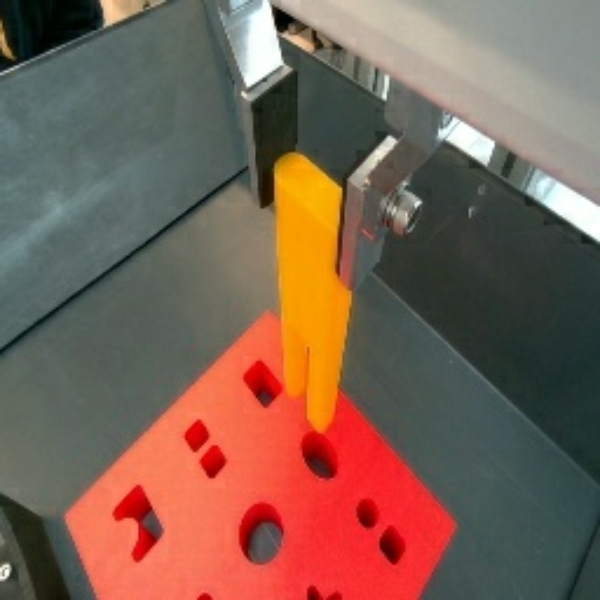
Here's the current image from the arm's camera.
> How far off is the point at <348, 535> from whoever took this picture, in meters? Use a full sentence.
The estimated depth of the point at <348, 535> from the camera is 0.29 meters.
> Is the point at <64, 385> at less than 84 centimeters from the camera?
Yep
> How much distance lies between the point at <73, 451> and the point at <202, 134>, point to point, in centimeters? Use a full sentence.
The actual distance between the point at <73, 451> and the point at <202, 134> is close to 36 centimeters.
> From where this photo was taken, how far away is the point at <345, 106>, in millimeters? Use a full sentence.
The range from the camera to the point at <345, 106> is 405 millimeters.
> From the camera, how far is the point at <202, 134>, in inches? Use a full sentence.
The camera sees the point at <202, 134> at a depth of 22 inches.
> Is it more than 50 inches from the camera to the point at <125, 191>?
Nope
